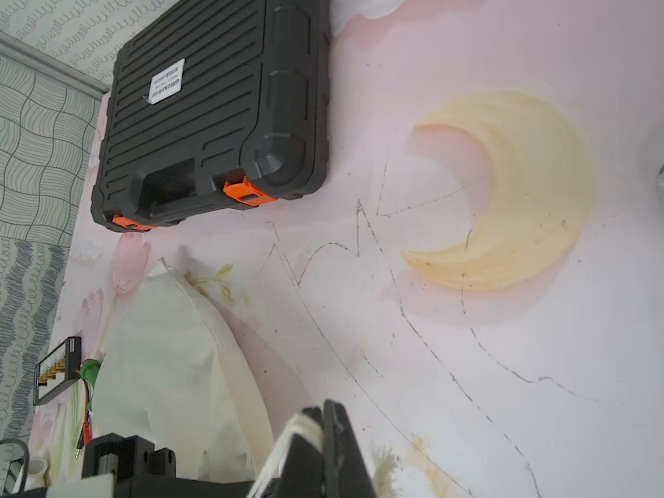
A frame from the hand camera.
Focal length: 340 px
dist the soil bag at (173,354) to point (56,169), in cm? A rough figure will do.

58 centimeters

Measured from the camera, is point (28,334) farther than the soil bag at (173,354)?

yes

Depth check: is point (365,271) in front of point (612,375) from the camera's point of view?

no

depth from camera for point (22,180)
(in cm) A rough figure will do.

65 centimeters

